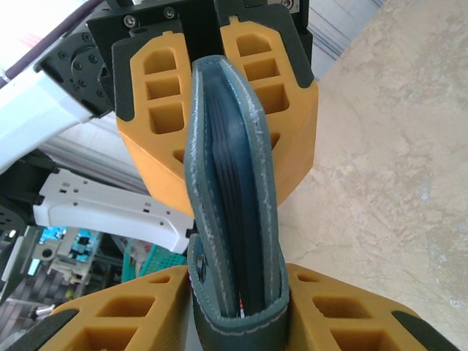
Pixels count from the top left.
Query: The card holder seen at [230, 183] relative to the end effector axis, up/down, as seen from the wrist camera (inches)?
Result: The up/down move of the end effector in its own frame that lines it up with the card holder seen at [230, 183] is 1.8 inches up.
